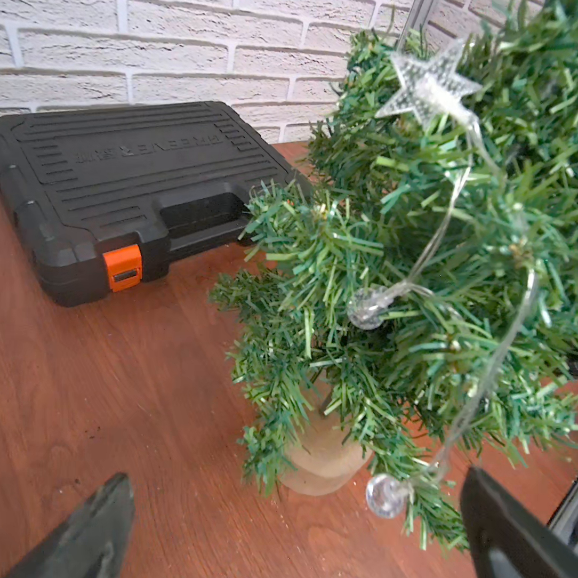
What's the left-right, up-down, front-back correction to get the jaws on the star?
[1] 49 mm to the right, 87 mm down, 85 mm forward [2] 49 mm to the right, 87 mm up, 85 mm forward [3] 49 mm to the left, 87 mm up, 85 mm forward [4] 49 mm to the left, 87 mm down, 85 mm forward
[2] 49 mm to the right, 87 mm up, 85 mm forward
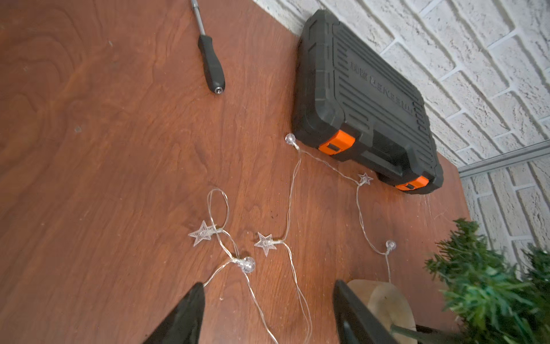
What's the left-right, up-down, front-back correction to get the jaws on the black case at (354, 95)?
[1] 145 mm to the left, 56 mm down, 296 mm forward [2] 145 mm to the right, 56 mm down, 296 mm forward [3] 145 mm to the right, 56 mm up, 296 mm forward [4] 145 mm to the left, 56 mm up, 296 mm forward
[3] 145 mm to the right, 56 mm up, 296 mm forward
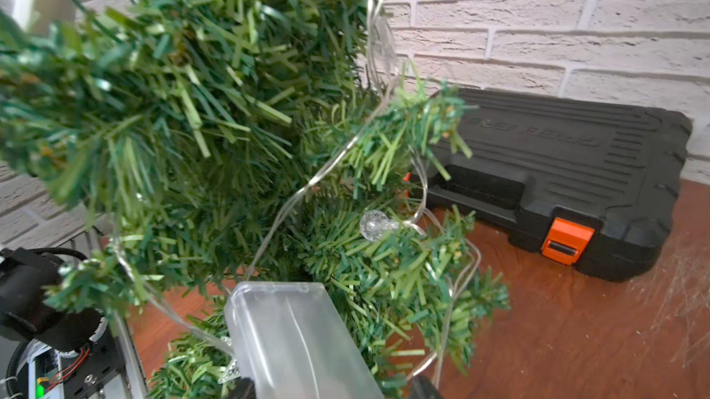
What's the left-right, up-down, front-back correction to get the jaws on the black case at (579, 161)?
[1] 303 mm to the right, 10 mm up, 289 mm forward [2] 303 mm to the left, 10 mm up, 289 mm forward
[1] 303 mm to the right, 10 mm up, 289 mm forward
